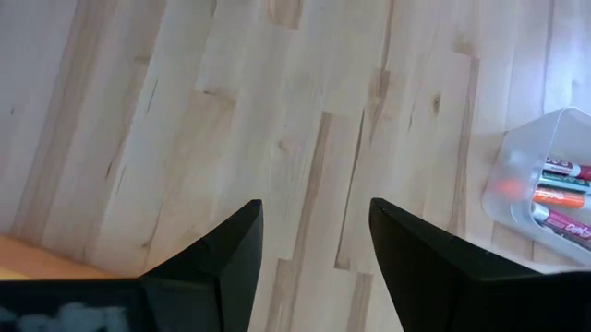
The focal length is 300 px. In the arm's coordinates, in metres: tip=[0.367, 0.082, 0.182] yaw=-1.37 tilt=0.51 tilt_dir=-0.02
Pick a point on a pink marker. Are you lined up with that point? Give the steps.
Pink marker: at (567, 227)
Spot straight below the gripper: (280, 209)
Gap right in the image ≈ 0.324 m
Gap up in the image ≈ -0.020 m
Image right, in the arm's axes = (cos(yaw), sin(yaw)) = (cos(-1.37), sin(-1.37)) = (0.199, -0.980)
Image up, in the arm's axes = (-sin(yaw), cos(yaw)) = (0.980, 0.199)
Move = gap right * image right + gap up * image up = 0.324 * (0.199, -0.980) + (-0.020) * (0.980, 0.199) = (0.045, -0.322) m
Goal = tip + move = (0.367, 0.082) + (0.045, -0.322) = (0.412, -0.240) m
Distance to move = sqrt(0.045^2 + (-0.322)^2) = 0.325 m
Lined up (within 0.02 m)? 0.325 >= 0.02, so no
